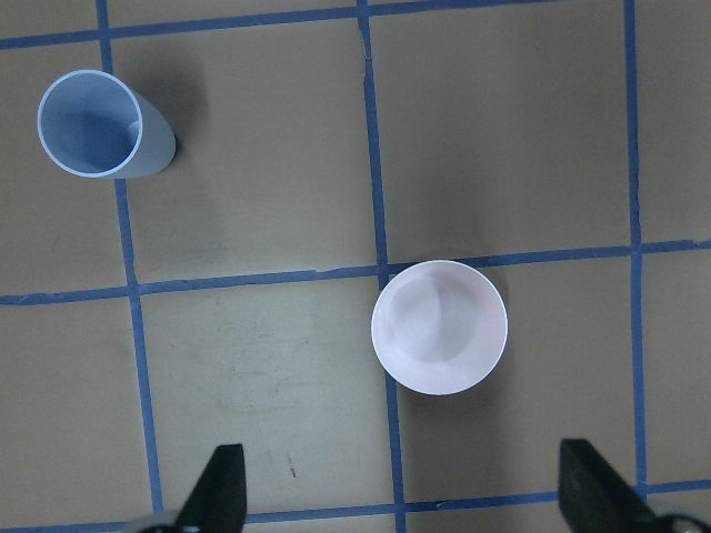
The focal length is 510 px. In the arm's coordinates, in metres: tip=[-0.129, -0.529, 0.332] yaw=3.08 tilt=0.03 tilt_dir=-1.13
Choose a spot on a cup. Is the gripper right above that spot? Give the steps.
Cup: pixel (100, 130)
Going straight down, the gripper lands at: (377, 305)
Error right in the image ≈ -0.241 m
Error up in the image ≈ 0.155 m
Image right, in the arm's axes = (cos(yaw), sin(yaw)) = (cos(3.08), sin(3.08)) = (-0.998, 0.062)
Image up, in the arm's axes = (-sin(yaw), cos(yaw)) = (-0.062, -0.998)
Move = error right × image right + error up × image up = -0.241 × (-0.998, 0.062) + 0.155 × (-0.062, -0.998) = (0.231, -0.170) m
New position = tip + move = (-0.129, -0.529) + (0.231, -0.170) = (0.102, -0.699) m
Distance to move = √(0.231² + (-0.170)²) = 0.287 m
Lined up (within 0.02 m)? 0.287 ≥ 0.02, so no
